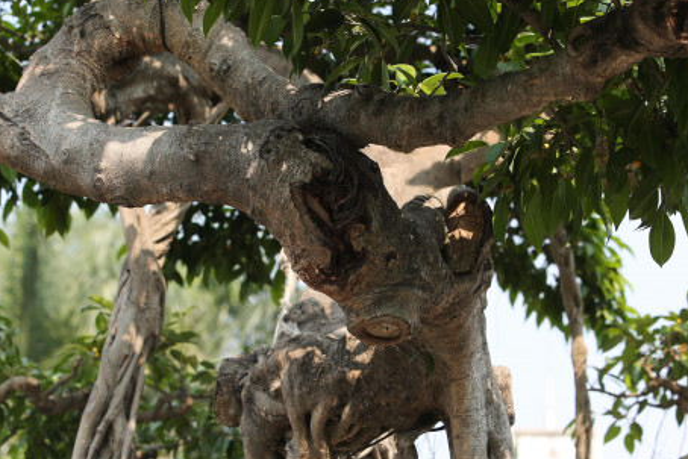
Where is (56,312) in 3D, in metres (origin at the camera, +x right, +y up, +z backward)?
(-3.52, -1.02, -14.03)

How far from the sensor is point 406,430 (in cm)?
356

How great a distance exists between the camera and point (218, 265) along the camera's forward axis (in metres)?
5.82

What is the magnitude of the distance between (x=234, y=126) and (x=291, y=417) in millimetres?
1055

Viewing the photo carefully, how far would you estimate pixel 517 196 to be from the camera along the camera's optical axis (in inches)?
112

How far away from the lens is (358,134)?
267 centimetres

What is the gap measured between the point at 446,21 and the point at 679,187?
0.66 m

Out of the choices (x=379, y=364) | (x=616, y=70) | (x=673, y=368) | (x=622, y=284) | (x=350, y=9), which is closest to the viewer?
(x=616, y=70)

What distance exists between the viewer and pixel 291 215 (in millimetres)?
2548

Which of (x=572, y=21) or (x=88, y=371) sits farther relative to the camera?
(x=88, y=371)

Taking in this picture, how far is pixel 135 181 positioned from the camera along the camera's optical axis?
2.75m

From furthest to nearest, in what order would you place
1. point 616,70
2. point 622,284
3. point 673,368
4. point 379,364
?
point 622,284, point 673,368, point 379,364, point 616,70

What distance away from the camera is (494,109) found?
2.43 meters

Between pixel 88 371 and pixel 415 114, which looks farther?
pixel 88 371

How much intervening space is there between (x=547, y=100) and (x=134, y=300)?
2946 mm

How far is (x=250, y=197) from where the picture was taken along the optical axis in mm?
2620

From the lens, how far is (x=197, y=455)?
6613 millimetres

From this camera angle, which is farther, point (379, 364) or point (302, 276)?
point (379, 364)

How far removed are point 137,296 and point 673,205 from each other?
281cm

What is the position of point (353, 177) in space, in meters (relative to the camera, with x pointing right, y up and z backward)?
(0.02, 0.12, -2.62)

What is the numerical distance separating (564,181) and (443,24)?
505mm

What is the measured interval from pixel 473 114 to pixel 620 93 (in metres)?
0.54

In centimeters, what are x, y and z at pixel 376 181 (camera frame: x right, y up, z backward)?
(8, 11, -270)
